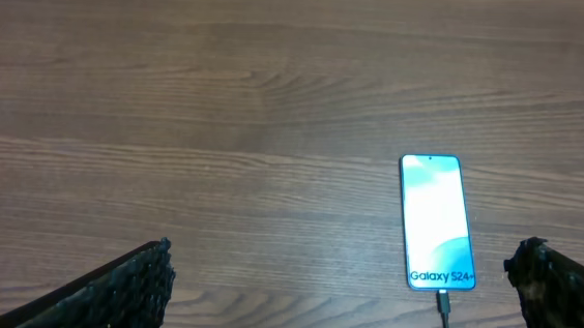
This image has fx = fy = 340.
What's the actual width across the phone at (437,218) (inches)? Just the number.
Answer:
3.0
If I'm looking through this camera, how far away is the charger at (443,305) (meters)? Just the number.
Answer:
0.361
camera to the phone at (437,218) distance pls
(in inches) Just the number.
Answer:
15.6
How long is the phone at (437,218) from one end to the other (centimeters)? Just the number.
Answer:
15.5
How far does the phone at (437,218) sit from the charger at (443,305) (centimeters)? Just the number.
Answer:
9.3
